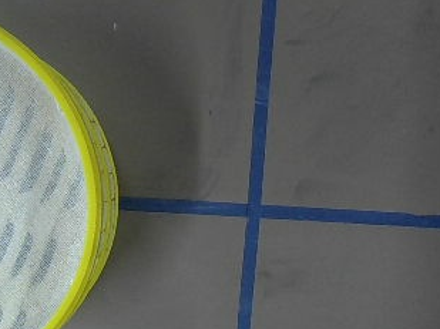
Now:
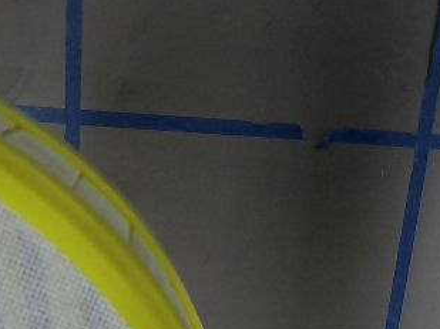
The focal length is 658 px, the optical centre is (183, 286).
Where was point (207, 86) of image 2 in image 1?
[373, 183]
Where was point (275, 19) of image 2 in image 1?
[435, 125]
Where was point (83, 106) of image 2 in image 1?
[263, 201]
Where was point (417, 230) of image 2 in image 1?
out of view
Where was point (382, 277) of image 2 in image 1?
out of view
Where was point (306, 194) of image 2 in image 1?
out of view
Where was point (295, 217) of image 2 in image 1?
out of view
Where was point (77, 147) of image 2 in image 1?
[256, 237]
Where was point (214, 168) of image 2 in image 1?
[377, 255]
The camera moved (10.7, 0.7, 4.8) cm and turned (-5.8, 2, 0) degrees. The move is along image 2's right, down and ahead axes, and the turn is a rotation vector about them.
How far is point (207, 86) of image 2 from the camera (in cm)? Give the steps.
Same point in image 1: (373, 183)
Lens distortion: small
Without the rotation = (373, 183) rotated by (5.8, -2, 0) degrees = (352, 115)
Disparity in x = 352 - 207 = 145 px
Pixels from centre = 352 - 183 = 169 px
Depth = (focal length × move right - pixels from centre × move ahead) / disparity = (658 × 10.7 - 169 × 4.8) / 145 = (7040.6 - 811.2) / 145 = 6229.4 / 145 = 43.0 cm
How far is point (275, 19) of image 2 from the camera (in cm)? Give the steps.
Same point in image 1: (435, 125)
Lens distortion: small
Without the rotation = (435, 125) rotated by (5.8, -2, 0) degrees = (416, 55)
Disparity in x = 416 - 275 = 141 px
Pixels from centre = 416 - 183 = 233 px
Depth = (focal length × move right - pixels from centre × move ahead) / disparity = (658 × 10.7 - 233 × 4.8) / 141 = (7040.6 - 1118.4) / 141 = 5922.2 / 141 = 42.0 cm
